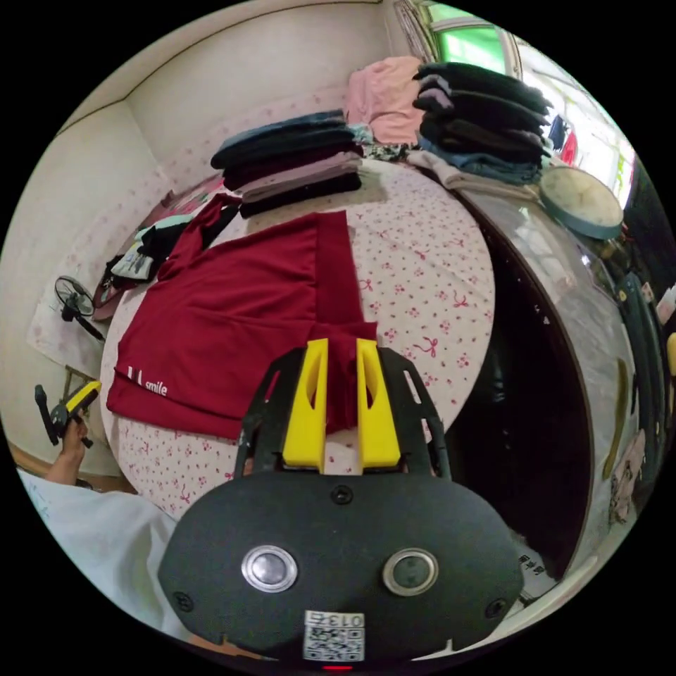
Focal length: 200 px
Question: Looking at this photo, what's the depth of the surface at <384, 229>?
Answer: ~316mm

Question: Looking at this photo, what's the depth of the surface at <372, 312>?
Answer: ~245mm

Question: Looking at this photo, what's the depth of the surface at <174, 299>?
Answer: ~344mm

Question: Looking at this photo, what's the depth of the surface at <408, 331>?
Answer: ~226mm

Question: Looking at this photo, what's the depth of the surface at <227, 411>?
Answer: ~211mm

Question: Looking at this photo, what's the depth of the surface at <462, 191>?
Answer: ~313mm

